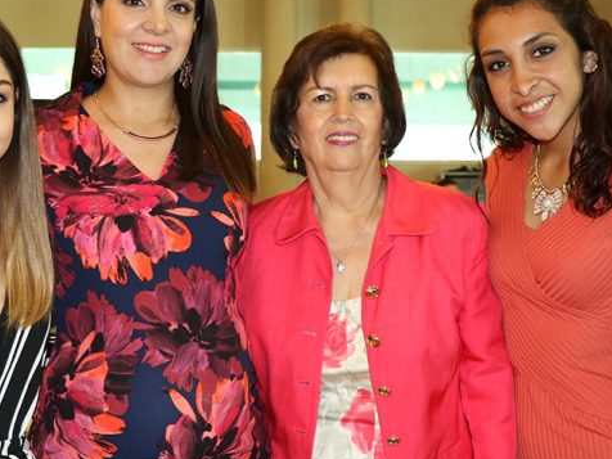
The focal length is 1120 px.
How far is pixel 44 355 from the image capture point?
205 cm

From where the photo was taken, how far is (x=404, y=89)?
13143mm

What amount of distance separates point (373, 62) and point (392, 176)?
0.84ft

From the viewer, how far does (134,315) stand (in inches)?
86.4

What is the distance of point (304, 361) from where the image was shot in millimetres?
2289

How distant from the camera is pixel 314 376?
2.28 m

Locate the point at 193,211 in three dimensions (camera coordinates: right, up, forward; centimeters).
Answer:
(-23, 4, 231)

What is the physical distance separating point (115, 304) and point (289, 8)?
33.5 ft

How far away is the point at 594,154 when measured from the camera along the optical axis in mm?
2304

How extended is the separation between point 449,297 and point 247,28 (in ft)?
35.7

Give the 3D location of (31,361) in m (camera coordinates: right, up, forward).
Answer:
(-0.50, -0.24, 2.01)

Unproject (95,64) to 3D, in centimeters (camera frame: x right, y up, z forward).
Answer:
(-46, 36, 246)

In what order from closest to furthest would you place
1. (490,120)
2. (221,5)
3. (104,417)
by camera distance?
(104,417) < (490,120) < (221,5)

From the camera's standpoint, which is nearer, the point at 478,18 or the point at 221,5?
the point at 478,18

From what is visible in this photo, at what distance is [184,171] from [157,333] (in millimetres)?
370

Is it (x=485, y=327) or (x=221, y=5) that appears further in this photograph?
(x=221, y=5)

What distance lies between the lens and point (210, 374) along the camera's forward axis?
2258mm

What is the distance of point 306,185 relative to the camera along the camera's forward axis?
2.50 metres

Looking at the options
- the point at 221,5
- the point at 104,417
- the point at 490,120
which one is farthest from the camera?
the point at 221,5

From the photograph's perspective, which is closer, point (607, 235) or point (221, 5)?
point (607, 235)

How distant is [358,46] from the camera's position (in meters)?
2.40

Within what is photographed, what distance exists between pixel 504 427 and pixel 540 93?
0.69 metres

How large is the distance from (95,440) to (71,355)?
0.17 meters
